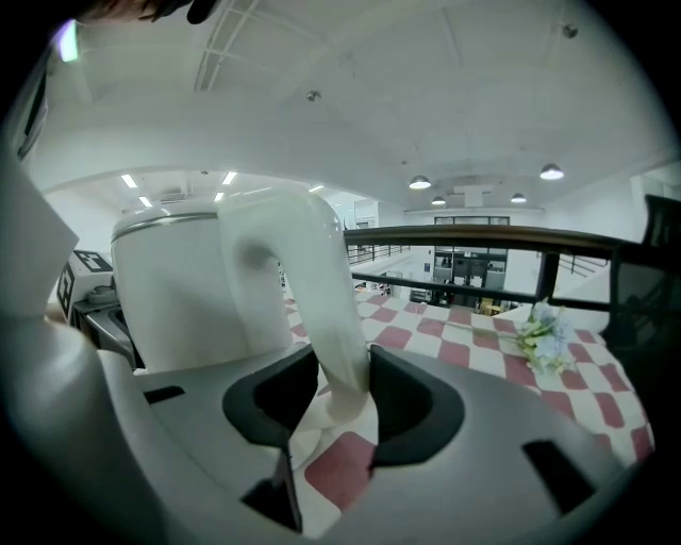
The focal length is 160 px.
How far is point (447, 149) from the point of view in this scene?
3047 millimetres

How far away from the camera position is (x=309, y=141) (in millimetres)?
2478

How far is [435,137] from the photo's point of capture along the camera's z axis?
2.75 meters

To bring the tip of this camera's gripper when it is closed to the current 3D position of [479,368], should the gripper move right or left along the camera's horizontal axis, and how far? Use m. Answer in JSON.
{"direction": "right", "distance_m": 0.253}

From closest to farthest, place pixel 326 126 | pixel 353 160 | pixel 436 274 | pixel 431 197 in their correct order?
pixel 326 126
pixel 353 160
pixel 431 197
pixel 436 274

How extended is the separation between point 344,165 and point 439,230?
3499 mm

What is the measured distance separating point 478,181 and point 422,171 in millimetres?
1969

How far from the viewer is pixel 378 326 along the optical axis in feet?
1.30

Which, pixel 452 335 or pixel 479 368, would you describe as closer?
pixel 479 368

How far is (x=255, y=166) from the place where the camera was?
2058 millimetres

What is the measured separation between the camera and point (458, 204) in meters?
5.23

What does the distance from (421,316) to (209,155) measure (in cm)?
286.6

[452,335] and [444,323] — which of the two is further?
[444,323]

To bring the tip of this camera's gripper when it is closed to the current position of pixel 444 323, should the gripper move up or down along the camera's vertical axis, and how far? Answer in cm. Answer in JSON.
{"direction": "down", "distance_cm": 9.0}

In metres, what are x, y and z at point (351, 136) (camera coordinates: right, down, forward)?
(0.211, -2.986, 3.027)

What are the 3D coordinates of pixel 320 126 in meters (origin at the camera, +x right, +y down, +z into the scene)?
(-0.416, -2.761, 2.487)

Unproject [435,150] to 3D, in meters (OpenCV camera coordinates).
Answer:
(2.379, -3.012, 3.199)

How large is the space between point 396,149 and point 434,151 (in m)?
1.02

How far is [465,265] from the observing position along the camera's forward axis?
19.882 feet

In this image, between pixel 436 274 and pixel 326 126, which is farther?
pixel 436 274

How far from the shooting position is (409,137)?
2.92 metres

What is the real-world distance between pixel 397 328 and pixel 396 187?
5.66m

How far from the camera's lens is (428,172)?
4.34m

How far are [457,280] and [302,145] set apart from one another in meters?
7.69

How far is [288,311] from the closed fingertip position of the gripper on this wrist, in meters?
0.44

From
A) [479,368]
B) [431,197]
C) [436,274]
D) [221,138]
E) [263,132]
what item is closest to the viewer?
[479,368]

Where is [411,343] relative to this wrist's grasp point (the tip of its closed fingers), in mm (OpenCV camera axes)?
(158, 110, 210)
